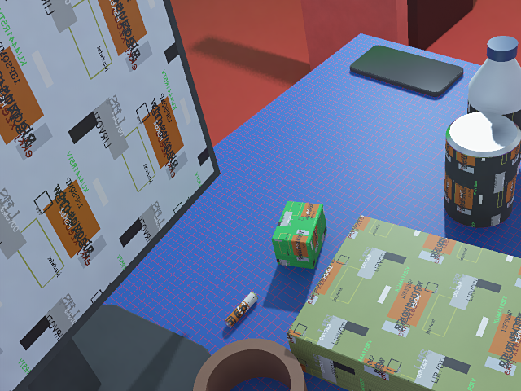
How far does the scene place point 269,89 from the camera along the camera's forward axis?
8.303 feet

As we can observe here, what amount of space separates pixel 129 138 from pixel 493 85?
1.259 ft

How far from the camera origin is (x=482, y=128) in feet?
2.151

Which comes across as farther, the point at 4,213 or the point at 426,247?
the point at 426,247

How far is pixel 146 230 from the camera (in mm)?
610

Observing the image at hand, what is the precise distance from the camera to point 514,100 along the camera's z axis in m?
0.669

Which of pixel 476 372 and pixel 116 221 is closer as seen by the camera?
pixel 476 372

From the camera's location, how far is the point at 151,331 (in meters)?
0.666

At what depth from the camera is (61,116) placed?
488 millimetres

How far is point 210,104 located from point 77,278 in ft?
6.643

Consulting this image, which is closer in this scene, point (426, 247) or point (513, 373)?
point (513, 373)

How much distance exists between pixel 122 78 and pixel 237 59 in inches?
89.27

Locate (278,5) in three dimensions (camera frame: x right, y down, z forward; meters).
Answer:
(0.085, -0.919, 3.059)

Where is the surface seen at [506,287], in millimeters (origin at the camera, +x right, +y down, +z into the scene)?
(221, 82, 569)

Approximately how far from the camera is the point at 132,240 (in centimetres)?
59.6

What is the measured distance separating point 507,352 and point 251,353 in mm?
223

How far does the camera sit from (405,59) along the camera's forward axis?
960 millimetres
